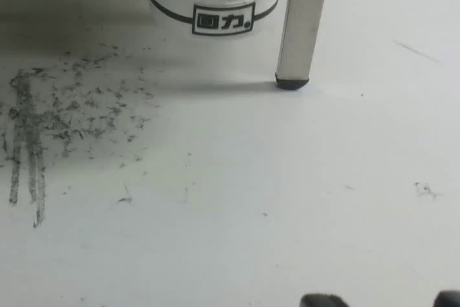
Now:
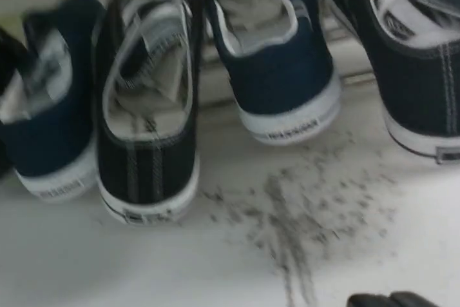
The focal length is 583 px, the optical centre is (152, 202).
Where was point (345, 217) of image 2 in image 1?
[93, 120]
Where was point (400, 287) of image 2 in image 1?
[138, 189]
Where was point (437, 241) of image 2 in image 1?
[183, 151]
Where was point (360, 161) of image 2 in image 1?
[121, 73]
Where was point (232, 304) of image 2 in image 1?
out of view
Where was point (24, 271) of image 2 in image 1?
out of view
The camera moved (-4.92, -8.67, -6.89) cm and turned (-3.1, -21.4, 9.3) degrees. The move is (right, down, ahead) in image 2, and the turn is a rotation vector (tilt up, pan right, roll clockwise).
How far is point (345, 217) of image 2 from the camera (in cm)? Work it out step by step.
Match in image 1: (93, 120)
Lens distortion: small
Without the rotation = (93, 120) rotated by (3.1, 21.4, -9.3) degrees = (299, 77)
Disparity in y = 77 - 217 = -140 px
Pixels from centre = 77 - 202 = -125 px
Depth = (focal length · move down - pixels from centre · move ahead) / disparity = (583 · (-8.67) - (-125) · (-6.89)) / (-140) = (-5054.61 - 861.25) / (-140) = -5915.86 / (-140) = 42.3 cm
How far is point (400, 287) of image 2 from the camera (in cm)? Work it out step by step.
Match in image 1: (138, 189)
Lens distortion: small
Without the rotation = (138, 189) rotated by (3.1, 21.4, -9.3) degrees = (359, 139)
Disparity in y = 139 - 287 = -148 px
Pixels from centre = 139 - 202 = -63 px
Depth = (focal length · move down - pixels from centre · move ahead) / disparity = (583 · (-8.67) - (-63) · (-6.89)) / (-148) = (-5054.61 - 434.07) / (-148) = -5488.68 / (-148) = 37.1 cm
